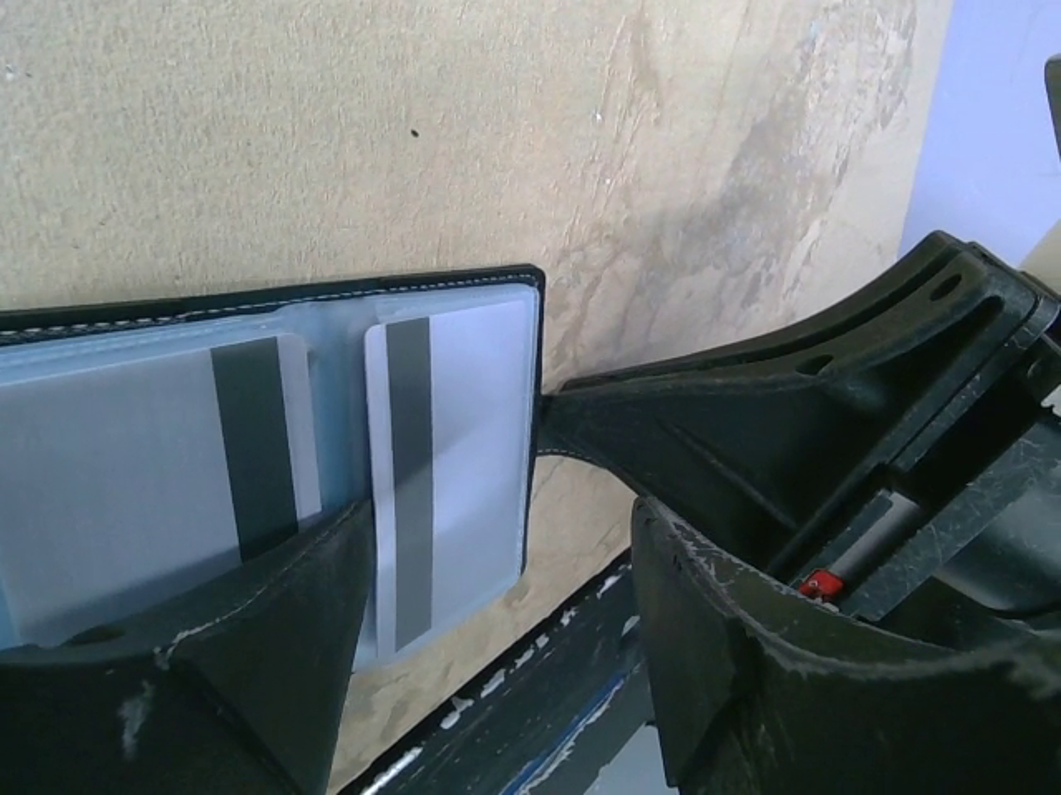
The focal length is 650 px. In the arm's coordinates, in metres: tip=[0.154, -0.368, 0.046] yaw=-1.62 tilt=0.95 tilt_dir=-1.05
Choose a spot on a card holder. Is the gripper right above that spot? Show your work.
Card holder: at (171, 443)
Spot straight below the gripper: (435, 479)
Error right in the picture ≈ -0.059 m
Error up in the picture ≈ 0.031 m
Picture right, in the arm's axes = (cos(yaw), sin(yaw)) = (cos(-1.62), sin(-1.62)) = (-0.049, -0.999)
Picture up, in the arm's axes = (-sin(yaw), cos(yaw)) = (0.999, -0.049)
Move = error right × picture right + error up × picture up = -0.059 × (-0.049, -0.999) + 0.031 × (0.999, -0.049) = (0.034, 0.057) m
Target = tip + move = (0.154, -0.368) + (0.034, 0.057) = (0.188, -0.311) m
Length of the move = √(0.034² + 0.057²) = 0.066 m
Lined up (within 0.02 m)? 0.066 ≥ 0.02, so no
